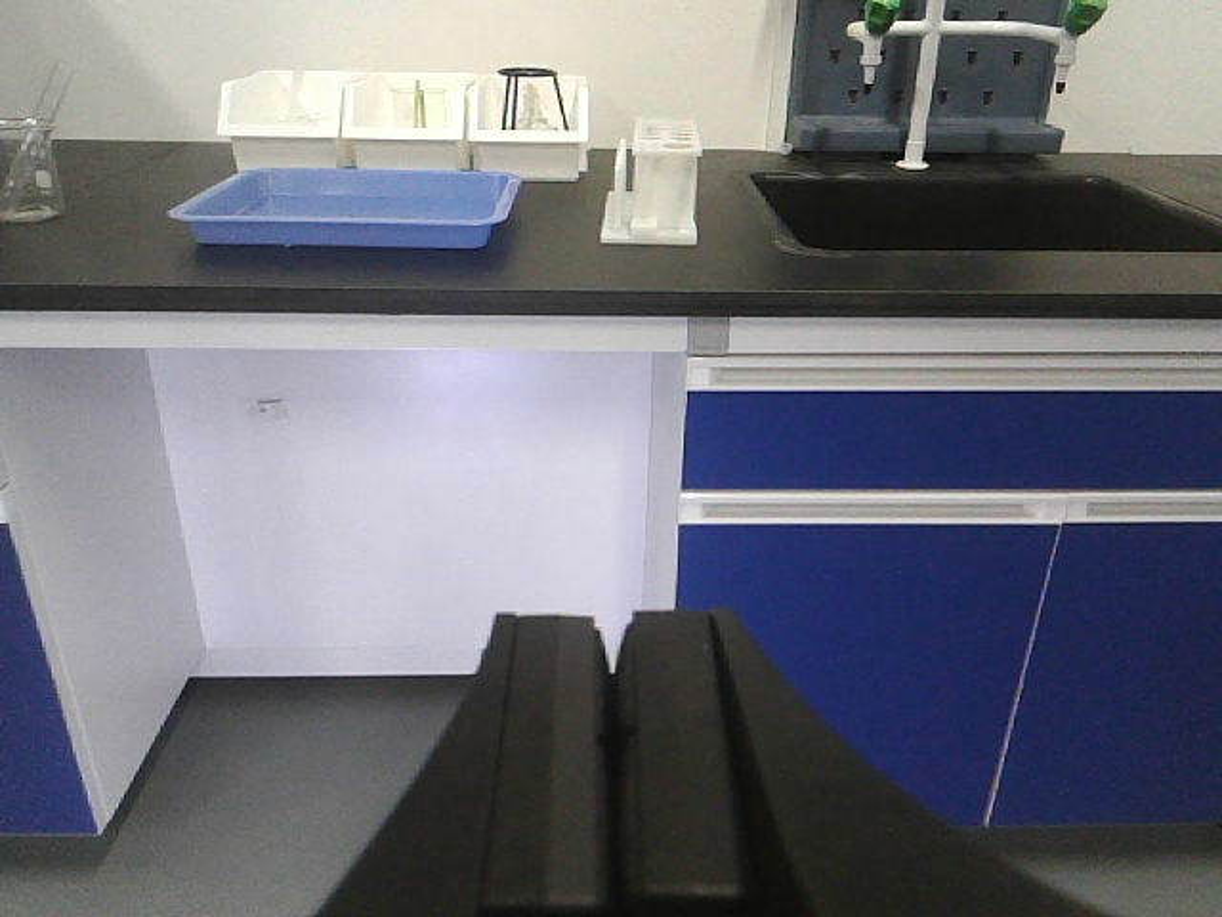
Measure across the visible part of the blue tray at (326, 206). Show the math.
Physical span ≈ 33.2 cm
Edge pixels: (180, 204), (508, 210)
Span in pixels = √((508 − 180)² + (210 − 204)²) = 328 px
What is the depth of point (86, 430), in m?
1.09
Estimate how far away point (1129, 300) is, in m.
0.85
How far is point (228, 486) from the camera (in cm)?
132.8
